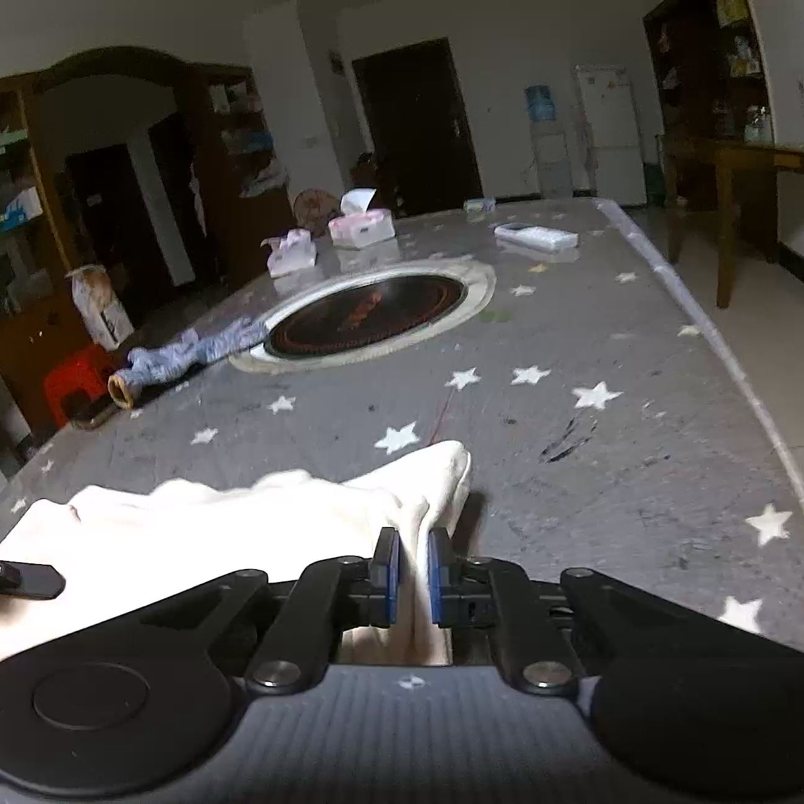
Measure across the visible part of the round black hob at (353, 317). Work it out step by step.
Physical span: about 23.3 cm
Opposite edges: (267, 342), (464, 286)
Span in pixels = sqrt((464 - 267)^2 + (342 - 286)^2) = 205 px
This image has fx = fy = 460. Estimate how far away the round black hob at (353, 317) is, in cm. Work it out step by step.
Depth = focal length * physical span / span in pixels = 460 * 23.3 / 205 = 52.3 cm
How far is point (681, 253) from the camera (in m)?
2.415
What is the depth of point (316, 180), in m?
3.749
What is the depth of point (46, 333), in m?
1.660
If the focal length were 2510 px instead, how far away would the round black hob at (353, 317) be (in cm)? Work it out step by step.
Depth = focal length * physical span / span in pixels = 2510 * 23.3 / 205 = 285.3 cm
